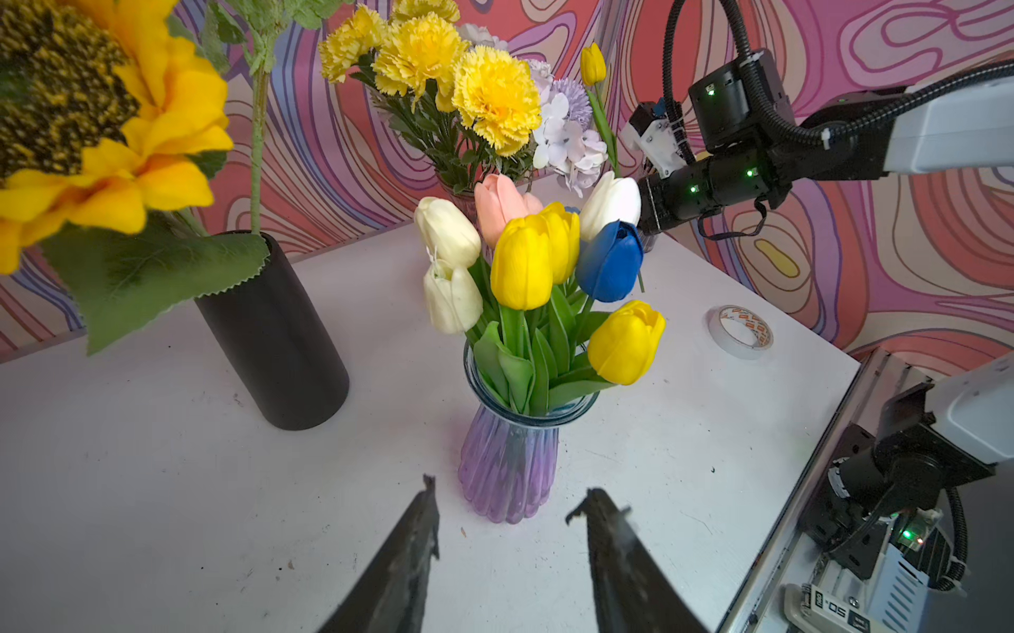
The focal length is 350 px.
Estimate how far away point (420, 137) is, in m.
0.382
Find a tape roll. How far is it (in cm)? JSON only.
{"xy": [741, 333], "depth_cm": 58.8}
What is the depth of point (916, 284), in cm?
55.1
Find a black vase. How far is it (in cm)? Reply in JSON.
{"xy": [262, 317], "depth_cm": 30.6}
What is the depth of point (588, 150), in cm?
34.3
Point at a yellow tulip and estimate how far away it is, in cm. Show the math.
Position in the image: (625, 339)
Edge pixels: (599, 375), (656, 311)
Apparent size = √((656 − 599)² + (375 − 311)²) = 86 px
Real size ≈ 4.2 cm
Depth = focal length × real size / apparent size = 350 × 4.2 / 86 = 17.1 cm
